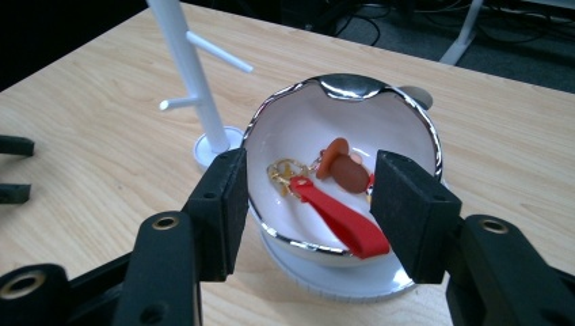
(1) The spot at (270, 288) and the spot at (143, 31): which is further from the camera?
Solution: spot at (143, 31)
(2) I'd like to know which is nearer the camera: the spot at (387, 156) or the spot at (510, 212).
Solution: spot at (387, 156)
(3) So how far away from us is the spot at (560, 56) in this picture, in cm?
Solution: 130.5
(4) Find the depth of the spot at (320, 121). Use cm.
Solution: 26.0
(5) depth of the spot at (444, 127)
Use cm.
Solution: 31.3
